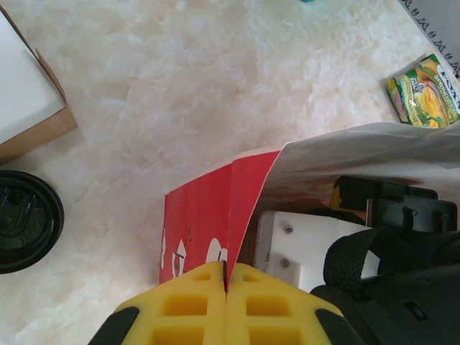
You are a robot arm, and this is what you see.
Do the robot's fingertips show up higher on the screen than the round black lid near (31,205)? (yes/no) No
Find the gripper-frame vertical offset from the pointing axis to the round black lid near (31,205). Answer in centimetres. Down by 6.7 cm
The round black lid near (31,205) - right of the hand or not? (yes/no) No
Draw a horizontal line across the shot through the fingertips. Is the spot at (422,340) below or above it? Below
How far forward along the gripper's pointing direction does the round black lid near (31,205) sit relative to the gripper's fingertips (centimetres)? 15.0 cm
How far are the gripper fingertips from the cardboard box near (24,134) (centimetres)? 24.0 cm
